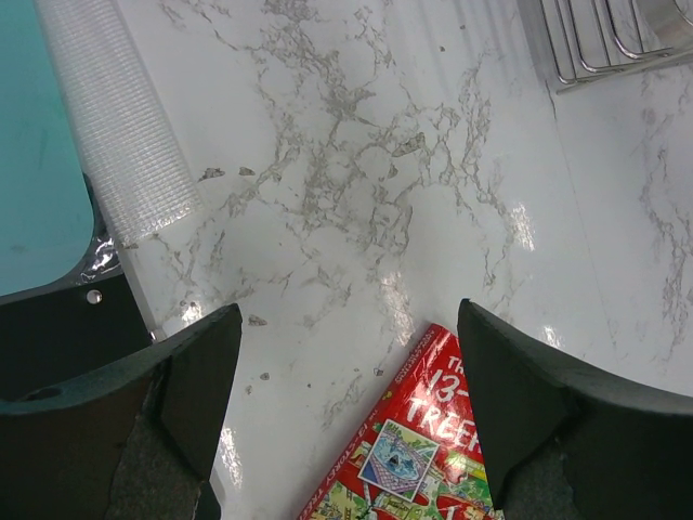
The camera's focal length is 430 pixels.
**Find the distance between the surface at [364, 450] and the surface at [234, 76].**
9 inches

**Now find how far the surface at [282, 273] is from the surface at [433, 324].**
4 inches

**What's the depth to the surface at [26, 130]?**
9 inches

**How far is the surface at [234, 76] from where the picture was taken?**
10 inches

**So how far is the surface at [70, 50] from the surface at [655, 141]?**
16 inches

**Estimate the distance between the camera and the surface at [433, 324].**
11 inches

